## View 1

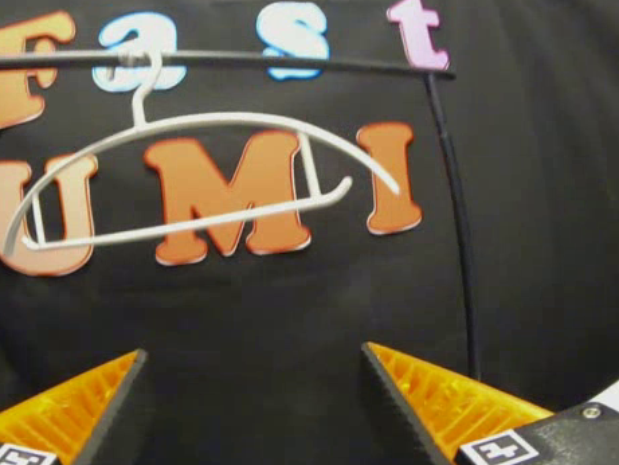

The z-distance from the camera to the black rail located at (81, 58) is 0.331 metres.
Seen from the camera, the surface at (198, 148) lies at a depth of 0.975 metres.
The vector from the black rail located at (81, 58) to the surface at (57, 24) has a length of 0.802 metres.
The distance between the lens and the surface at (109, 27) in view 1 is 0.900 metres.
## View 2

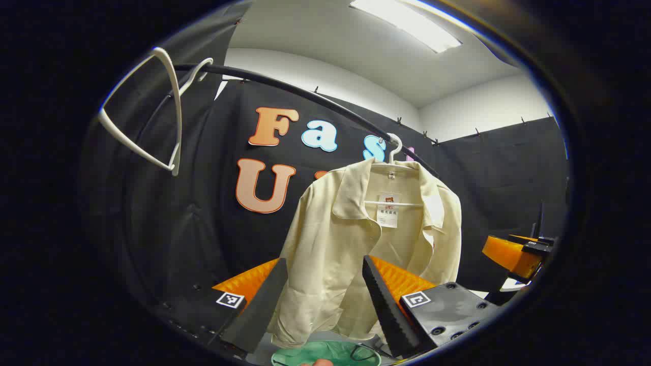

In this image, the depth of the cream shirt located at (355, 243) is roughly 0.329 metres.
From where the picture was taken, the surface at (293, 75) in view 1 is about 1.058 metres away.
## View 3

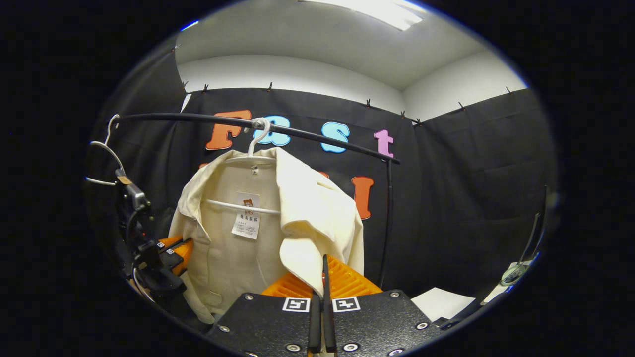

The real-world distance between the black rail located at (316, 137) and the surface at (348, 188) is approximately 0.681 metres.
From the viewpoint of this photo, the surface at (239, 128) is 0.882 metres away.
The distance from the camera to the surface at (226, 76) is 1.242 metres.
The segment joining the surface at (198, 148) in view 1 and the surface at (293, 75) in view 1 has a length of 0.341 metres.
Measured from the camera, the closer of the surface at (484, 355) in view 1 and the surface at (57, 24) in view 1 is the surface at (57, 24) in view 1.
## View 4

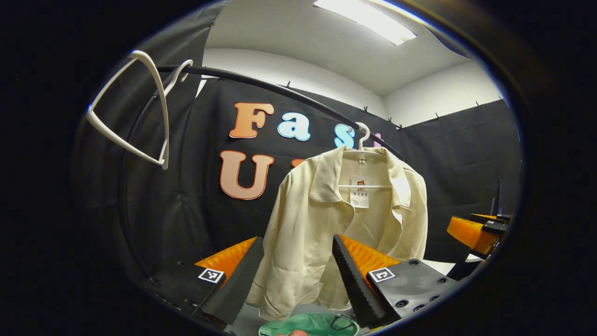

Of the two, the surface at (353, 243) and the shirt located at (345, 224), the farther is the shirt located at (345, 224).
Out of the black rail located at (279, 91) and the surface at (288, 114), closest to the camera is the black rail located at (279, 91).
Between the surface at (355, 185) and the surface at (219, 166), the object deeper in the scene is the surface at (219, 166).
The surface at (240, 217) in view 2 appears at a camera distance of 0.756 metres.
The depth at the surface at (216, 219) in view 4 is 0.753 metres.
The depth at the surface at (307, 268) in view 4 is 0.308 metres.
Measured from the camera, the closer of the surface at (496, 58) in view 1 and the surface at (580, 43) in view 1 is the surface at (580, 43) in view 1.
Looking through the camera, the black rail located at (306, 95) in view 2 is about 0.249 metres away.
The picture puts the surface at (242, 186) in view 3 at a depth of 0.282 metres.
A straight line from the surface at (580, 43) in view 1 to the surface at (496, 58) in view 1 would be 0.323 metres long.
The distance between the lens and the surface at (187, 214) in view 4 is 0.677 metres.
